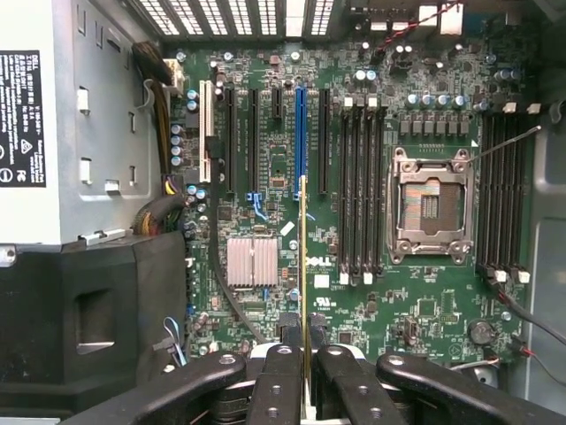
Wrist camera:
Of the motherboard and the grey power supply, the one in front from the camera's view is the grey power supply.
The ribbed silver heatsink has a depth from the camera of 31.1 centimetres.
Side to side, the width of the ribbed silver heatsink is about 4.3 centimetres.
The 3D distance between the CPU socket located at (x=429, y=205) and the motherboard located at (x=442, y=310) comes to 9.7 centimetres.
